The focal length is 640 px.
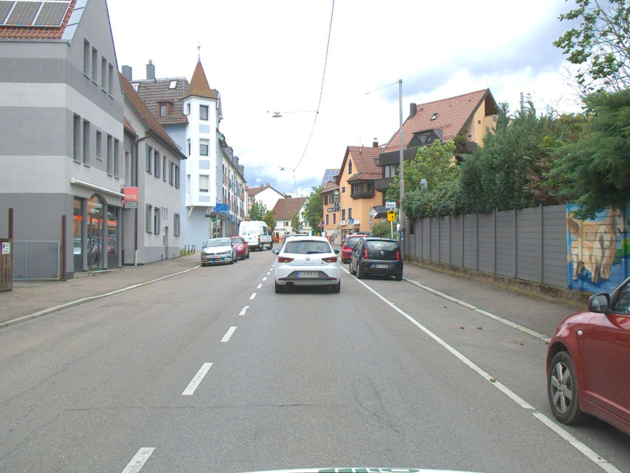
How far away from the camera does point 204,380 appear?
6869 millimetres

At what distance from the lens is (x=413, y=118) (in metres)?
71.8

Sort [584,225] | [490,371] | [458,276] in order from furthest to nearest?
[458,276]
[584,225]
[490,371]

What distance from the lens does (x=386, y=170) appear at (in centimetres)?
6999

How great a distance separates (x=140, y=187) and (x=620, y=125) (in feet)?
97.0

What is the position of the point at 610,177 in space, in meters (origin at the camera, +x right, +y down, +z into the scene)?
(4.88, -0.93, 10.35)

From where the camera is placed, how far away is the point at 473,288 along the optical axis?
18.1 metres

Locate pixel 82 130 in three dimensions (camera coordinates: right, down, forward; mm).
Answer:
(-8771, -3799, 24255)

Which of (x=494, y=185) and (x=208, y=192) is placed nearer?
(x=494, y=185)

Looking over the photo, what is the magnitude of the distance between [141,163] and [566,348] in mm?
30918

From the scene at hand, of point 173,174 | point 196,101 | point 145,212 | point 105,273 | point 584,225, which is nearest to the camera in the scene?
point 584,225

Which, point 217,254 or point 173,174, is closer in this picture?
point 217,254

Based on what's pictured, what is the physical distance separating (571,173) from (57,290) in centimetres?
1501

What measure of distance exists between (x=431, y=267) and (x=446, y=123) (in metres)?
41.2

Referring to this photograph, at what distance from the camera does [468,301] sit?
15069 mm

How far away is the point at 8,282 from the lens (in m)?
17.9

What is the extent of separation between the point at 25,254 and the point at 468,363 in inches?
748

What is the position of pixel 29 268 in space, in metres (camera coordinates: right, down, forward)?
(-9.94, 1.06, 22.48)

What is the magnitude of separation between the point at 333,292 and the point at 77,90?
525 inches

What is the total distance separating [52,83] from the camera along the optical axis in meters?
22.7

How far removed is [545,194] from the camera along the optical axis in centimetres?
1526

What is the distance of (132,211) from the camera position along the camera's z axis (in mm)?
33955

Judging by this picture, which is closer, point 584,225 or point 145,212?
point 584,225
